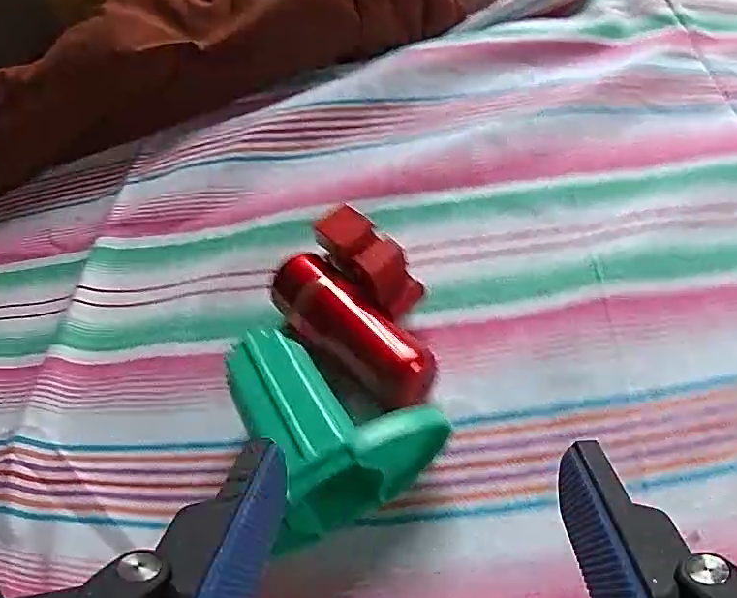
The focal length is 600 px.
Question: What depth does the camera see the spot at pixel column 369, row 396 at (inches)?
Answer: 7.4 inches

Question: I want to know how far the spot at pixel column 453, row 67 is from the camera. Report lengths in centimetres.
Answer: 30.5 centimetres

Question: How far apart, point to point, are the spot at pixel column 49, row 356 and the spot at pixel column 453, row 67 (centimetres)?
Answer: 25.0 centimetres

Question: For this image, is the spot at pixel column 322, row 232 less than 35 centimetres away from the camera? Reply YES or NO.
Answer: YES

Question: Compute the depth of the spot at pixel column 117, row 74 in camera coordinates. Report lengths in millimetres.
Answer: 311 millimetres

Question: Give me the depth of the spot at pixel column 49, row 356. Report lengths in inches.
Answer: 9.3 inches

